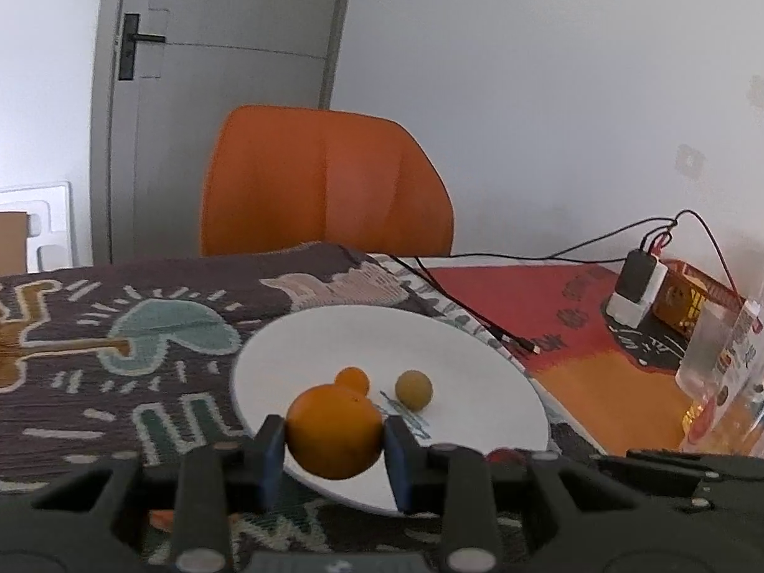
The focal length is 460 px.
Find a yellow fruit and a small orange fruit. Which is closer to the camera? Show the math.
Yellow fruit: pixel (413, 388), depth ~ 31.7 cm
Small orange fruit: pixel (334, 424), depth ~ 13.1 cm
Compare the depths: 13.1 < 31.7
Closer to the camera: small orange fruit
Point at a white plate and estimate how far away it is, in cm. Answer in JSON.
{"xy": [485, 407], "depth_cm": 31.7}
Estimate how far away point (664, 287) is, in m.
0.595
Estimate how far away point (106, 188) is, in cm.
144.8
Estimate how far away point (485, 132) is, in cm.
104.5
